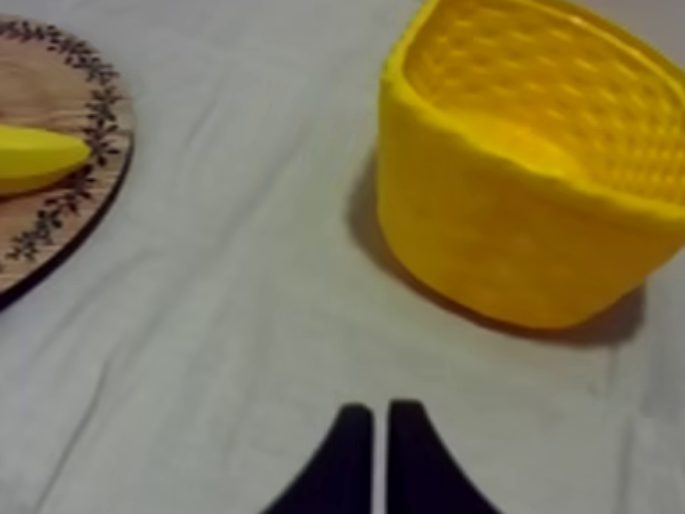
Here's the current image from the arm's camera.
Q: Would the yellow basket make it through a 0.2 m-wide passage?
A: yes
